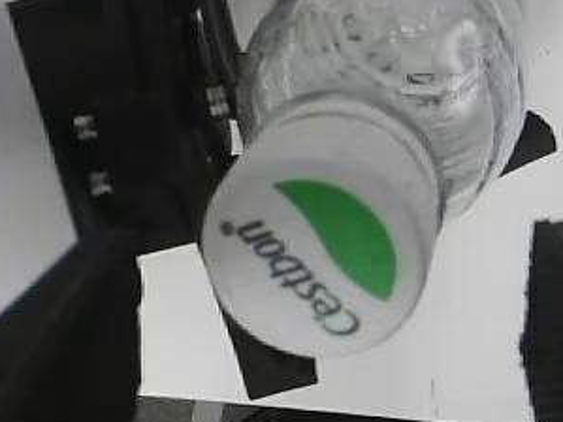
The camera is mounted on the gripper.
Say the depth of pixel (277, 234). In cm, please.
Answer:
It's 12.7 centimeters away.
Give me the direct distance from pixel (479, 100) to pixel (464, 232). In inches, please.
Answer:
Roughly 5.9 inches in a straight line.
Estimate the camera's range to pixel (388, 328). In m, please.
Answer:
Estimated at 0.131 meters.
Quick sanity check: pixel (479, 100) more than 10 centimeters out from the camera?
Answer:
yes
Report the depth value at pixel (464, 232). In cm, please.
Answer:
Close to 32.0 centimeters.
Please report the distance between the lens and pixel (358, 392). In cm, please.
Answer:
36.1 centimeters from the camera.
